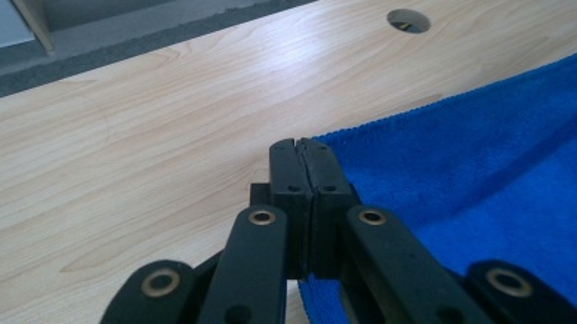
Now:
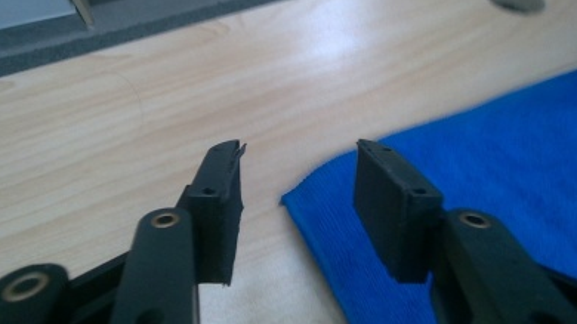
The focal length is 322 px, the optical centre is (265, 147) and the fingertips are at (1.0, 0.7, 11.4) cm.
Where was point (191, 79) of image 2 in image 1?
[148, 97]
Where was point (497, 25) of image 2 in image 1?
[394, 42]
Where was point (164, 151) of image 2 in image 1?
[128, 156]
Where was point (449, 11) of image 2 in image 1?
[357, 31]
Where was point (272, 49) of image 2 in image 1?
[215, 69]
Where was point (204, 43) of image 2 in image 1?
[158, 67]
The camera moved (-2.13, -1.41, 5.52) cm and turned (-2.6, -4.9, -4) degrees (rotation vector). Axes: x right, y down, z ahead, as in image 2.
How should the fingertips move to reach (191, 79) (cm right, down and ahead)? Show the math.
Same point in image 1: (148, 97)
Lens distortion: small
Without the rotation = (148, 97) rotated by (2.6, 4.9, 4) degrees = (182, 76)
Shift in x = 182 - 191 = -9 px, too small to triangulate
Depth ≈ 23.7 cm
Right of the camera = (x - centre x) * depth / focal length = (191 - 265) * 23.7 / 322 = -5.4 cm
Down from the camera = (y - centre y) * depth / focal length = (79 - 147) * 23.7 / 322 = -5.0 cm
Offset = (right, down, depth) - fingertips = (-5.4, -5.0, 23.7) - (1.0, 0.7, 11.4) = (-6.4, -5.7, 12.3) cm
Would closing now pinch that exact spot? no
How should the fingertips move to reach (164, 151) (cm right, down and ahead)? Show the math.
Same point in image 1: (128, 156)
Lens distortion: small
Without the rotation = (128, 156) rotated by (2.6, 4.9, 4) degrees = (160, 133)
Shift in y = 133 - 151 = -18 px
Pixels from centre = 133 - 147 = -14 px
Depth = (focal length * move down - pixels from centre * move ahead) / shift = (322 * (-1.41) - (-14) * 5.52) / (-18) = (-454.02 - (-77.28)) / (-18) = -376.74 / (-18) = 20.9 cm
Right of the camera = (x - centre x) * depth / focal length = (164 - 265) * 20.9 / 322 = -6.6 cm
Down from the camera = (y - centre y) * depth / focal length = (151 - 147) * 20.9 / 322 = 0.3 cm
Offset = (right, down, depth) - fingertips = (-6.6, 0.3, 20.9) - (1.0, 0.7, 11.4) = (-7.6, -0.4, 9.5) cm
Would closing now pinch that exact spot? no
